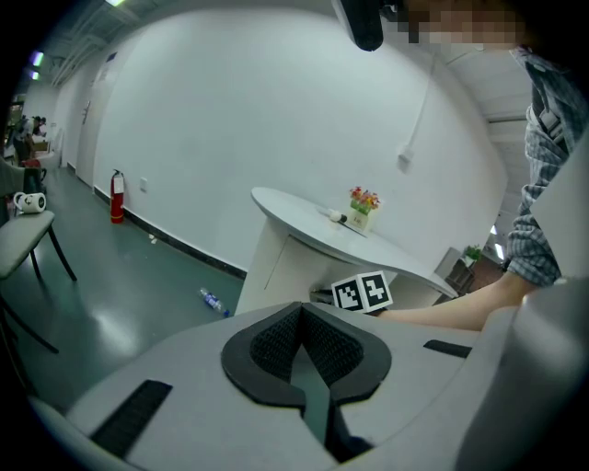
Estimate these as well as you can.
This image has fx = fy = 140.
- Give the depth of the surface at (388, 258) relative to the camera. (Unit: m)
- The surface at (388, 258) sits about 0.377 m away.
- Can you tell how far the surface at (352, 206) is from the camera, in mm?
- The depth is 649 mm.
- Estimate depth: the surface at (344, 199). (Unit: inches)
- The camera is 31.7 in from the surface at (344, 199).
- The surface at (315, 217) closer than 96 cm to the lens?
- Yep
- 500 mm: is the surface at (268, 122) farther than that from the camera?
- Yep
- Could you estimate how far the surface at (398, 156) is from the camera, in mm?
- 700 mm or so.
